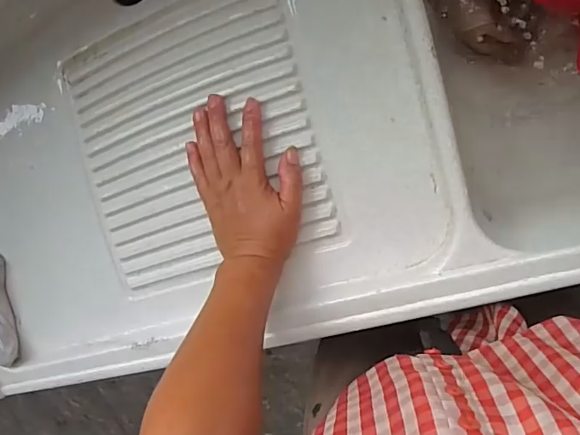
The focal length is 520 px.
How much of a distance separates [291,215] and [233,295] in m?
0.09

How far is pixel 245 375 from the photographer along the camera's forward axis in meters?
0.38

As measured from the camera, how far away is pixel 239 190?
1.558 ft

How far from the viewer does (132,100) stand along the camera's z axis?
0.52m

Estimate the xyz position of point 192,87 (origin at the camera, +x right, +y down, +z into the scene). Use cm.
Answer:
(-10.0, -12.7, 49.9)

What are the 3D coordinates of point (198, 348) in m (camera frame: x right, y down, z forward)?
(-0.071, 0.093, 0.376)

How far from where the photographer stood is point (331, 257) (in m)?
0.50

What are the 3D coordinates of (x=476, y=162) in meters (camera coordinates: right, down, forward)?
(0.200, -0.063, 0.545)

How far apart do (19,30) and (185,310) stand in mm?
400

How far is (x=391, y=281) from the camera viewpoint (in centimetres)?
47.7

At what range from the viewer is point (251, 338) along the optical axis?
15.97 inches

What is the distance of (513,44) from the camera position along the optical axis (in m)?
0.48

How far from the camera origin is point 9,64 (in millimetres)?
569

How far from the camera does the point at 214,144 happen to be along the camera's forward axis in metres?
0.49
